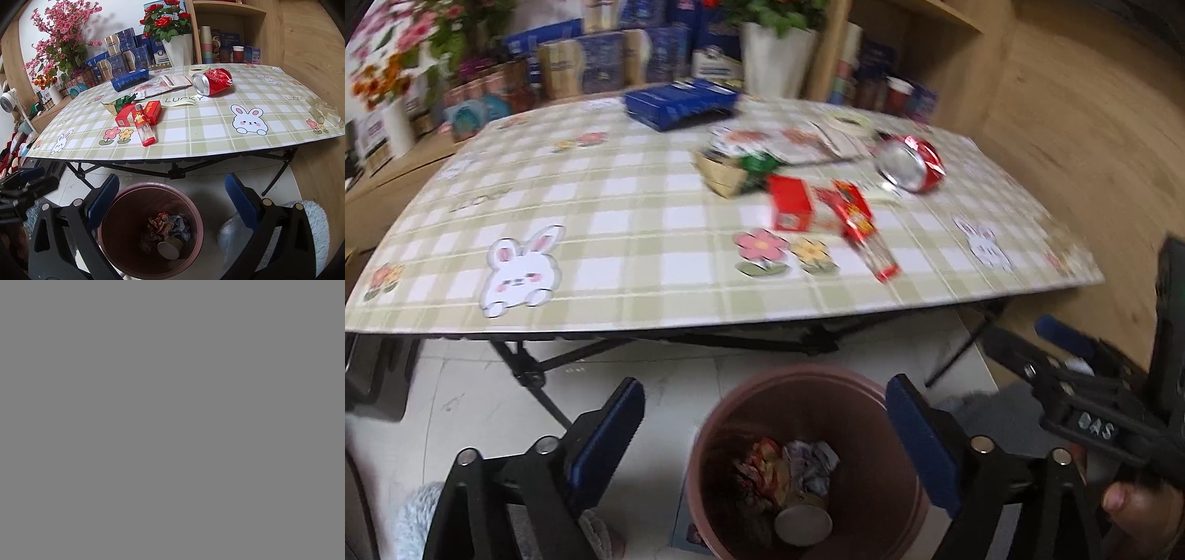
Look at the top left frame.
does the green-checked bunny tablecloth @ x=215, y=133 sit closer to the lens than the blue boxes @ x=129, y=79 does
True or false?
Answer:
True.
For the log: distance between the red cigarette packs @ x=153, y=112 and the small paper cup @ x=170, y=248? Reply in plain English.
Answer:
Approximately 43.3 cm.
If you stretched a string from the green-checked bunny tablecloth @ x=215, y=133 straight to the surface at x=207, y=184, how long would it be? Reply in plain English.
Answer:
Roughly 51.9 cm in a straight line.
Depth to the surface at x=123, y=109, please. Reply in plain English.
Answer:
I'd say 28.3 cm.
